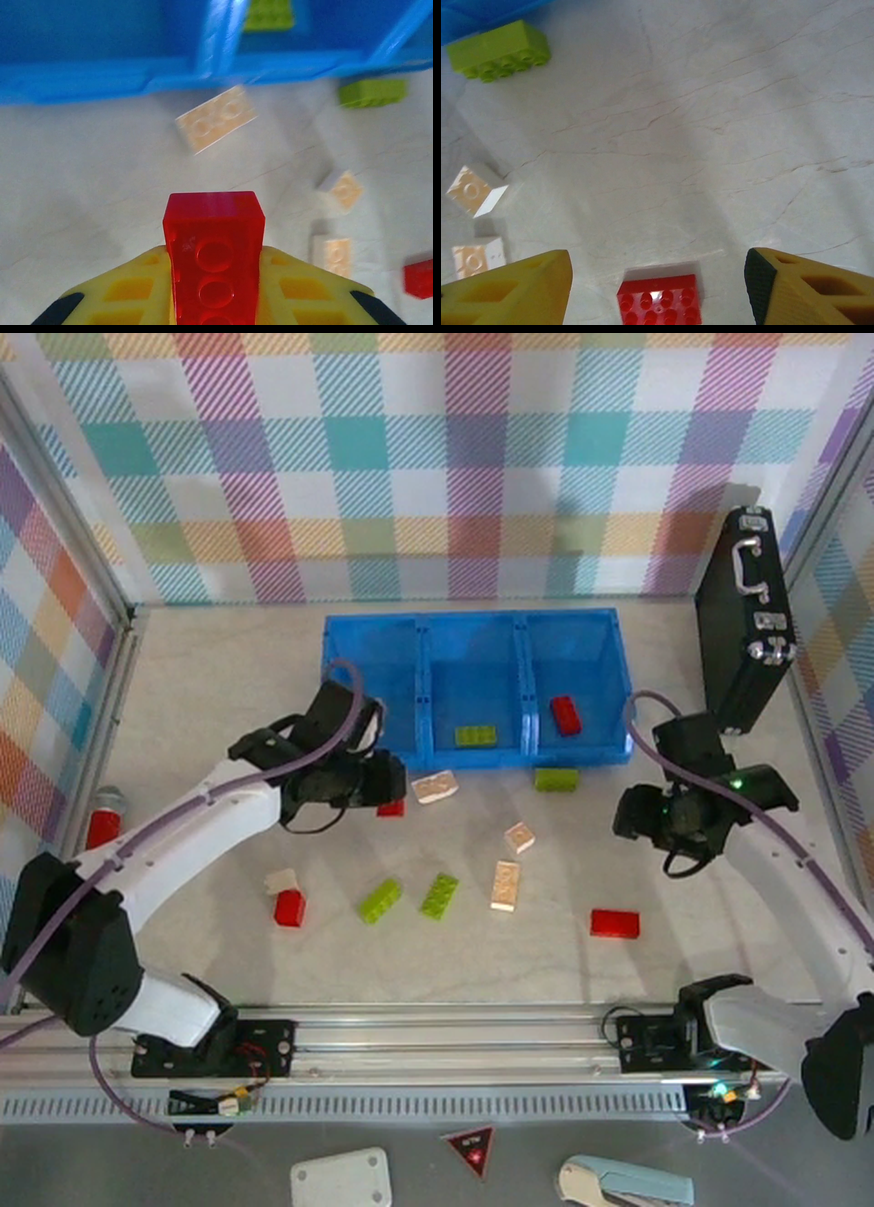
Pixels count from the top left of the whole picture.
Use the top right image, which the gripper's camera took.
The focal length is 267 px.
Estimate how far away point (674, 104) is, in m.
0.21
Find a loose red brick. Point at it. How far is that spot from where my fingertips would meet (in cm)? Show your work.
Where the fingertips would meet: pixel (658, 263), depth ≈ 9.3 cm
Loose red brick: pixel (659, 301), depth ≈ 20.6 cm
Forward = object depth - fingertip depth = 20.6 - 9.3 = 11.3 cm
Right of the fingertips ≈ 0.3 cm
Down from the fingertips ≈ 7.2 cm
Straight-line distance = √(forward² + right² + down²) = √(11.3² + 0.3² + 7.2²) = 13.4 cm
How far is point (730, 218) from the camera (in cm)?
21.1
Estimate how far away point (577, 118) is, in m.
0.22
